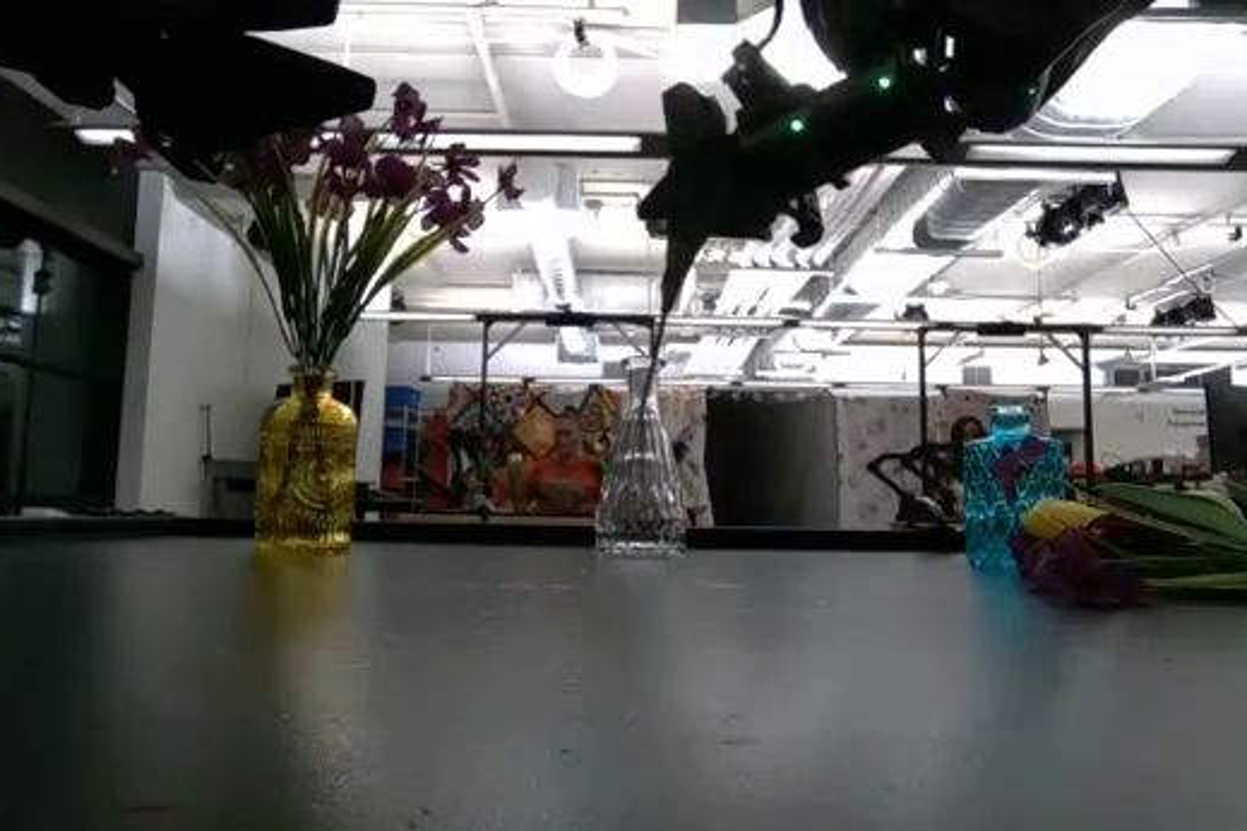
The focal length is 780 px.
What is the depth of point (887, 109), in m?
0.469
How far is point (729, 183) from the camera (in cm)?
51.6
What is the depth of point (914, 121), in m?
0.469
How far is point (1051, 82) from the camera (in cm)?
46.6
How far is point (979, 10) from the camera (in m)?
0.439
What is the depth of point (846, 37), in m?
0.486
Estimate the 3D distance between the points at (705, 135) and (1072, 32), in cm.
20.7
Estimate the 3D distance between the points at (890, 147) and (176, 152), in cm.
39.3
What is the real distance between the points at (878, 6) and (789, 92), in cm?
6.9
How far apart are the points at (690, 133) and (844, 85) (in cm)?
10.3
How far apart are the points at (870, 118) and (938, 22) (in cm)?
6.0
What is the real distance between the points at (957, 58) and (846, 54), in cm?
6.9
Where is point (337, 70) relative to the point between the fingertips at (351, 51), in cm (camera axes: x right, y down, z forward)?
-1.3, -0.4, 2.3
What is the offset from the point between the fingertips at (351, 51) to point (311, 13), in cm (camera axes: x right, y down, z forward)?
-0.2, 0.3, -3.0
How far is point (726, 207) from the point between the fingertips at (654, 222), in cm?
5.6
